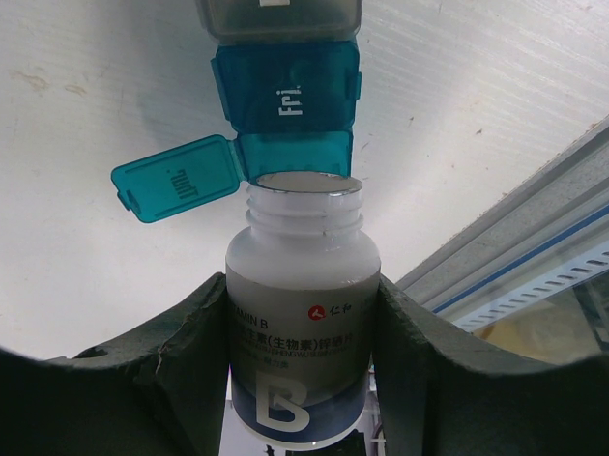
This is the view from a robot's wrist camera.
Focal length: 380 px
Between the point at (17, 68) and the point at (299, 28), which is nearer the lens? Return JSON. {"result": "point at (299, 28)"}
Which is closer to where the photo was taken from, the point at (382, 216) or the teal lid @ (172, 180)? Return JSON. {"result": "teal lid @ (172, 180)"}
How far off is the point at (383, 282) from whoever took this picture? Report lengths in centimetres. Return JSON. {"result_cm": 12.4}
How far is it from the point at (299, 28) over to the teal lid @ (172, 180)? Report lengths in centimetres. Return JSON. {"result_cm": 6.4}
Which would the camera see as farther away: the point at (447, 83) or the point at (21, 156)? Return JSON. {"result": "point at (21, 156)"}
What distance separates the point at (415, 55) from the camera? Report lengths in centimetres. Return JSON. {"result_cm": 12.3}
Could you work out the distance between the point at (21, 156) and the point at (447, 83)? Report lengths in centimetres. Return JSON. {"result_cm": 17.4}
